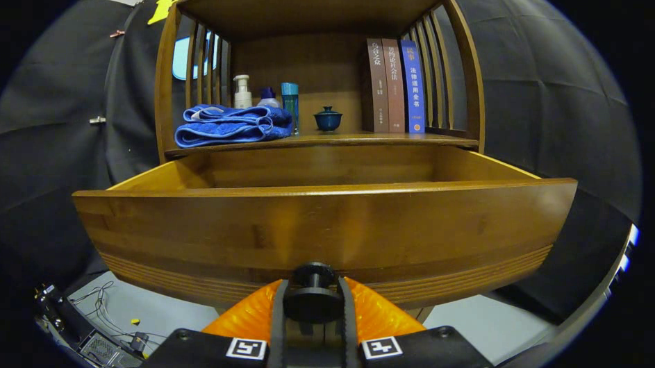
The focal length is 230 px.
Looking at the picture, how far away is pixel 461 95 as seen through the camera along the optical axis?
0.82 m

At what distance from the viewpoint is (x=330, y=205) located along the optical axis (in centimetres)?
13.7

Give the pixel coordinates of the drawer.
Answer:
(325, 229)

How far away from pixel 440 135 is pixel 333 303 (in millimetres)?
433

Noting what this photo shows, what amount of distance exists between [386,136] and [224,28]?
54.4 centimetres

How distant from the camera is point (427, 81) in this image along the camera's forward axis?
463 mm

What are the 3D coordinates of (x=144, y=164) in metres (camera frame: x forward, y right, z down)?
(0.922, -0.967, -0.130)

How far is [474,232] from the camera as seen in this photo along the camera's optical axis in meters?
0.15

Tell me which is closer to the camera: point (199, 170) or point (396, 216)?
point (396, 216)

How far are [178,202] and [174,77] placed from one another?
3.562ft

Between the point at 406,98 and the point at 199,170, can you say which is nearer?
the point at 199,170

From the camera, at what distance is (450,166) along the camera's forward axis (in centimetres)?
37.4

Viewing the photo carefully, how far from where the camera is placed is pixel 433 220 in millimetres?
143

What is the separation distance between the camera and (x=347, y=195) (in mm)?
136

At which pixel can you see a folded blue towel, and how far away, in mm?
(233, 123), 318 mm

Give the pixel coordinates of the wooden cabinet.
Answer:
(318, 7)

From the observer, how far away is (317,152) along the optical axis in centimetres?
43.8

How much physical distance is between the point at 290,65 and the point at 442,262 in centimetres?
66.4

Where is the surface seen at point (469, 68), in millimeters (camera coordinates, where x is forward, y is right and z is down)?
(280, 242, -225)

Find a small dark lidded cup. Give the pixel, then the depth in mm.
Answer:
(327, 119), 526 mm
